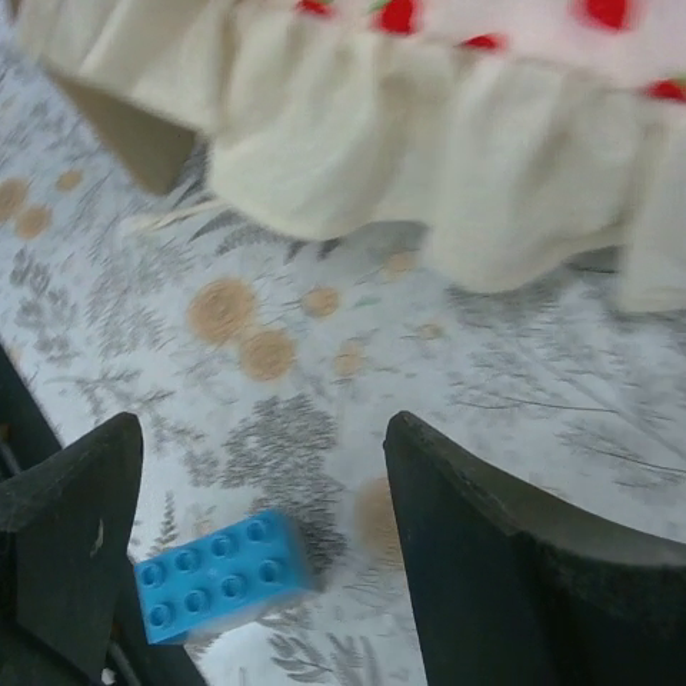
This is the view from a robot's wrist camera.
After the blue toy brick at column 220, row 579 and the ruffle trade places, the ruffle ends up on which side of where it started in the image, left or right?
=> left
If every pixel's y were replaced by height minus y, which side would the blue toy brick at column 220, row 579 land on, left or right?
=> left
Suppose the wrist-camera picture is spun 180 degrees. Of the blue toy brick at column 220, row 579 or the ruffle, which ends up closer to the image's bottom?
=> the ruffle
